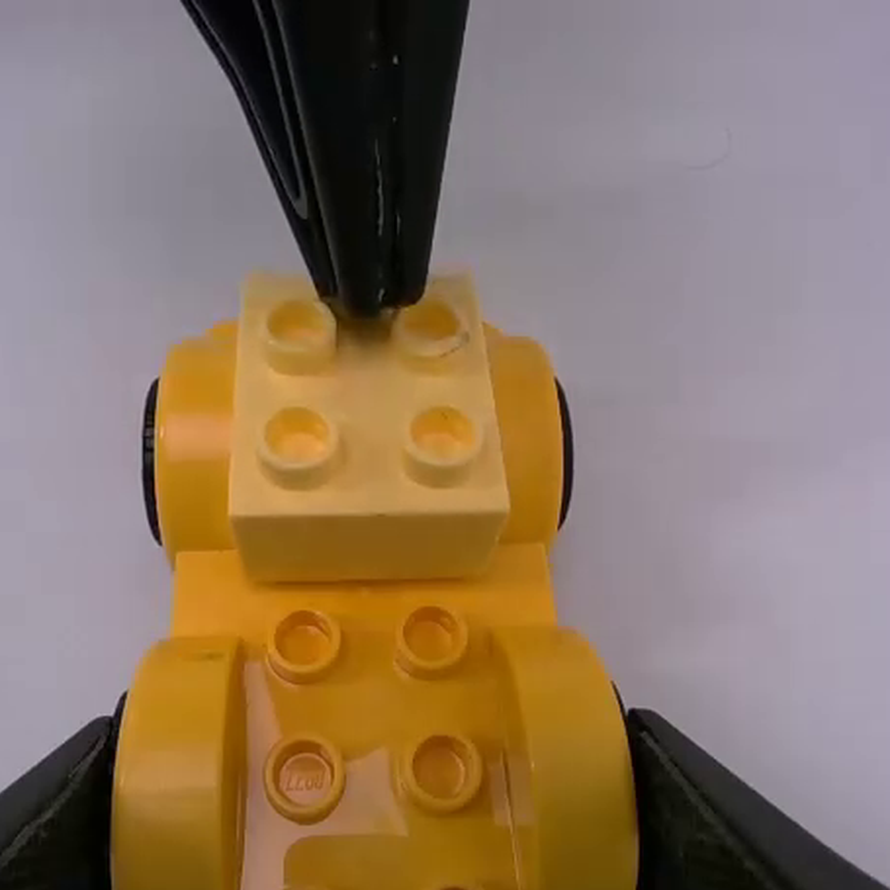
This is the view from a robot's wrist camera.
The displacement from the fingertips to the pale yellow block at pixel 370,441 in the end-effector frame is 1 millimetre left, 38 millimetres up and 12 millimetres forward.
